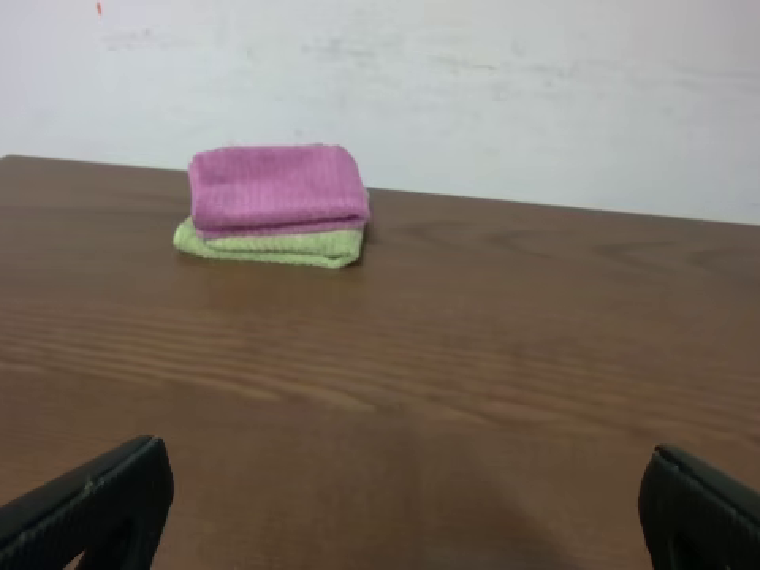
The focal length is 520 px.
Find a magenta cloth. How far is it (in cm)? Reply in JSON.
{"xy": [269, 190], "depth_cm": 46.6}
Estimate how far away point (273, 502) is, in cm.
26.8
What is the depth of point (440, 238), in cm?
52.5
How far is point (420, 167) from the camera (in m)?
0.64
